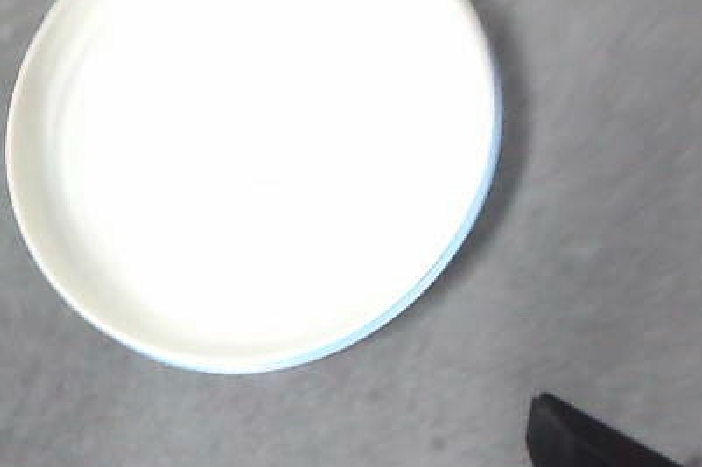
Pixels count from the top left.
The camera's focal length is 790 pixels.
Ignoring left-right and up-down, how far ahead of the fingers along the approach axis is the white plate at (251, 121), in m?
0.238 metres forward.

